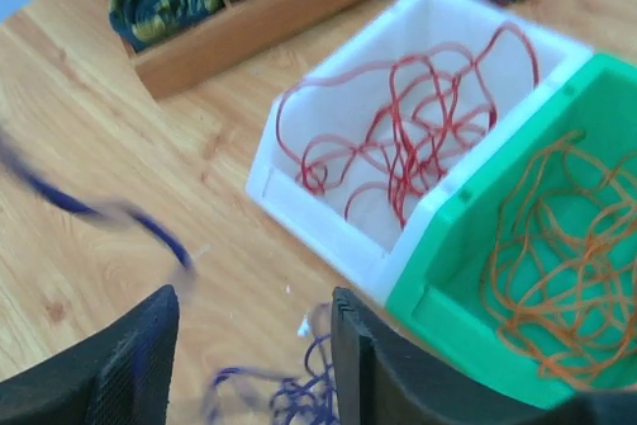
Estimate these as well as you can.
Would lifting the green bin at pixel (x=531, y=367) straight up in the picture leave it on the right side of the image?
Yes
Which way should the green bin at pixel (x=531, y=367) slide to reach the farther side edge of the photo, right or left?
Left
